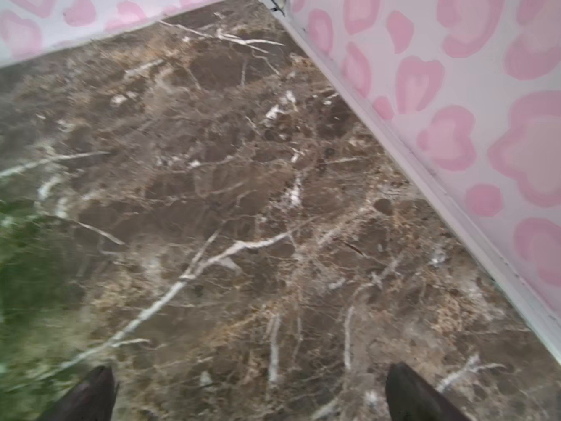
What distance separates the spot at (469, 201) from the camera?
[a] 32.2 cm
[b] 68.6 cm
a

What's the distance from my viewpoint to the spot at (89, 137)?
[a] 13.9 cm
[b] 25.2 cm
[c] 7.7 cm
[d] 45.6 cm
b

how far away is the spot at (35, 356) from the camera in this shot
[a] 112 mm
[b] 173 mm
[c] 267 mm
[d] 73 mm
b

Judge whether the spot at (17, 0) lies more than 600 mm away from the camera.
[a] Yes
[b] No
b

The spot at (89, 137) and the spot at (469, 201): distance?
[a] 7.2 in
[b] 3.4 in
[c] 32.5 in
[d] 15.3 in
d

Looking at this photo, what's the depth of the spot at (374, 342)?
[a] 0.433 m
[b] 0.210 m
b

